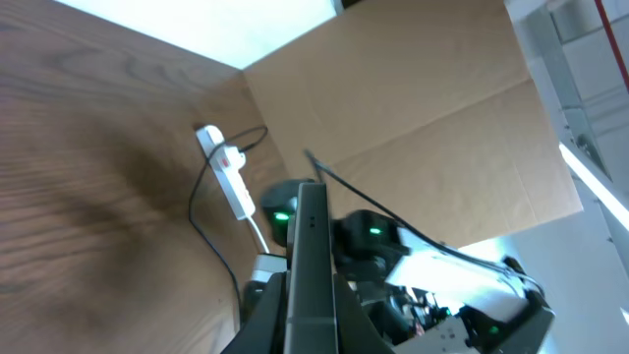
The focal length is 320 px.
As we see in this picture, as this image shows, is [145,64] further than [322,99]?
No

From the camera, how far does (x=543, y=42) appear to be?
3.041 m

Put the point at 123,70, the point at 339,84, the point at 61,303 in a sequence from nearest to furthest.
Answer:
the point at 61,303 → the point at 123,70 → the point at 339,84

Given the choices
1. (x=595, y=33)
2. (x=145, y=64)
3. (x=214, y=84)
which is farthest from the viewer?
(x=595, y=33)

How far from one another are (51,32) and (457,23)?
916 millimetres

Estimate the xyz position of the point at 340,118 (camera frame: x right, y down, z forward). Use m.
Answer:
(0.075, -0.187, 1.018)

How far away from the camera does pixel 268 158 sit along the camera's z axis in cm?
98.0

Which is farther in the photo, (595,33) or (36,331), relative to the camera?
(595,33)

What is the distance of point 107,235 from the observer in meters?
0.384

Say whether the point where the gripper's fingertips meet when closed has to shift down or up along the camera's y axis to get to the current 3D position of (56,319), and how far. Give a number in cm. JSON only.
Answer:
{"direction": "down", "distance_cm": 10.1}

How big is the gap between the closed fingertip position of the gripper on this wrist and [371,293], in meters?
0.300

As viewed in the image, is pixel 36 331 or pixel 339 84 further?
pixel 339 84

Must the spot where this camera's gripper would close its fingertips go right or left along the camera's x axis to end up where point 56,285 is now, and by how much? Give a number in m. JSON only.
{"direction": "left", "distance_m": 0.256}

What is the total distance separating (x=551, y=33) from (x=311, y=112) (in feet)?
10.093

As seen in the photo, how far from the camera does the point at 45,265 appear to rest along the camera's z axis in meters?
0.311

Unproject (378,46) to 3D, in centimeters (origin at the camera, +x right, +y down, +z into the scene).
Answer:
(18.5, -39.1, 95.4)

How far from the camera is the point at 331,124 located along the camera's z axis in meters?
1.028

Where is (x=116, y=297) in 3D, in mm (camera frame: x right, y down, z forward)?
(-231, 138, 364)

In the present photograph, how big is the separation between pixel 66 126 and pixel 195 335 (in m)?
0.324

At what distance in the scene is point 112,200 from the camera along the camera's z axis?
410 mm

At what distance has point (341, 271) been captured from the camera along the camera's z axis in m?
0.352

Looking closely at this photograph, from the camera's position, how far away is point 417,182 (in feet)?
3.254

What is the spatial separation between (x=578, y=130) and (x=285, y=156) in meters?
3.337

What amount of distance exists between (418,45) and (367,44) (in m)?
0.149

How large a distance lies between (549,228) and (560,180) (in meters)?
3.011

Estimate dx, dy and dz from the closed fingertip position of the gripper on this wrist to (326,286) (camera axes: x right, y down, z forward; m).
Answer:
(0.003, -0.007, -0.017)

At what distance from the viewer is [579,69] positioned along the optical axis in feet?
9.379
